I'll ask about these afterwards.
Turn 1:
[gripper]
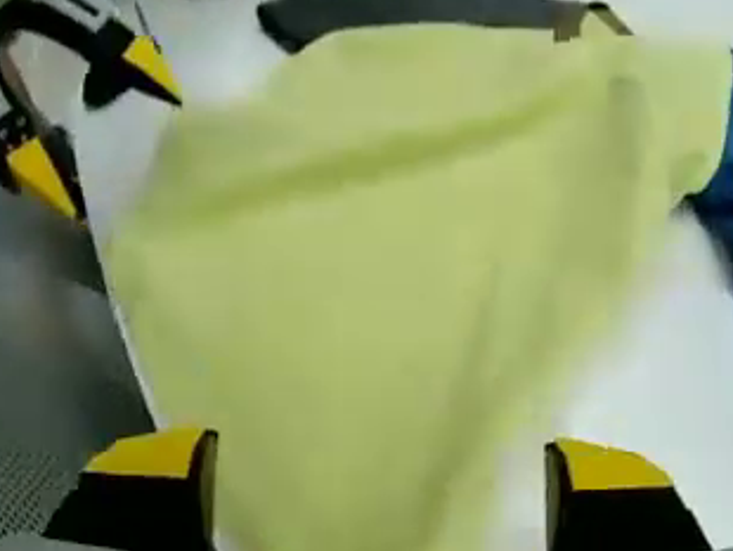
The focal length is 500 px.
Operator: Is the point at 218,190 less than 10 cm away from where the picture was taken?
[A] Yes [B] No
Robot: B
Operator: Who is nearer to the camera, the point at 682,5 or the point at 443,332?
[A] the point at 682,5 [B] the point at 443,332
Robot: B
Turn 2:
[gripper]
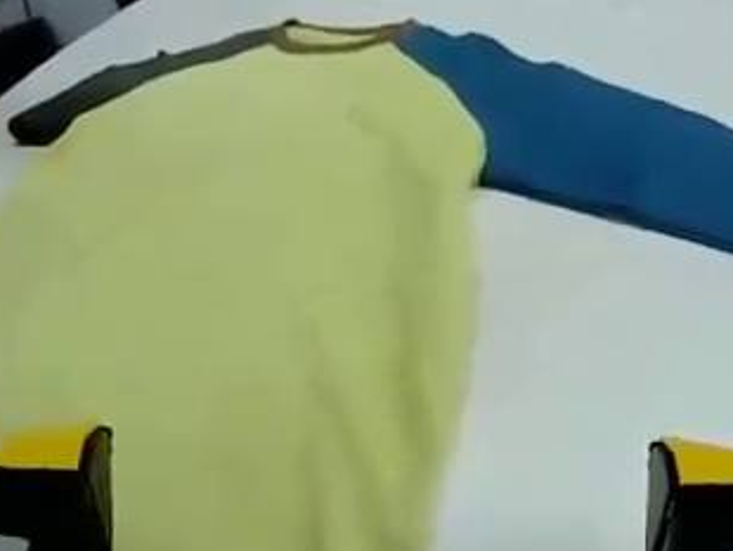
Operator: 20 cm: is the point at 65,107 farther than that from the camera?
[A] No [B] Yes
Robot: B
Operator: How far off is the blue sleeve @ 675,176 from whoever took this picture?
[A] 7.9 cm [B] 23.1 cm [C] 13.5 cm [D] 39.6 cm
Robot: B
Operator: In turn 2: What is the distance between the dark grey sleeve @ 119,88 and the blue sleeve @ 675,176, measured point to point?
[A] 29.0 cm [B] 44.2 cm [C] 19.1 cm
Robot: B
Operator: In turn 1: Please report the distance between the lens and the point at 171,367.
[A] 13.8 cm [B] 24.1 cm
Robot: B
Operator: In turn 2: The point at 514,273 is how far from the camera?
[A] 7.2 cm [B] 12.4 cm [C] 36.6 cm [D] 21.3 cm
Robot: D
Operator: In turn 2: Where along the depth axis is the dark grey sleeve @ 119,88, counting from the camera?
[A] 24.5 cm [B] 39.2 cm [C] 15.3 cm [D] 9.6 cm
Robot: B
